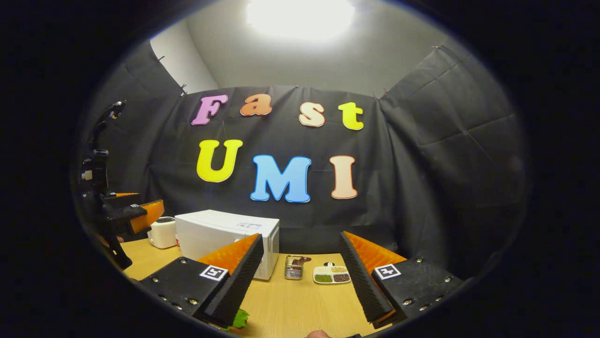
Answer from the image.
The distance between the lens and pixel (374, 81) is 75 inches.
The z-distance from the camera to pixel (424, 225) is 23 inches.
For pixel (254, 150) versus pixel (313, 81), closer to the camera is pixel (254, 150).
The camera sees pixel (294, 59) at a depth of 65 inches.
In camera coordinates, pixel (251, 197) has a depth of 32 inches.
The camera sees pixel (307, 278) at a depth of 19 inches.
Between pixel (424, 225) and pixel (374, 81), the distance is 99 inches.
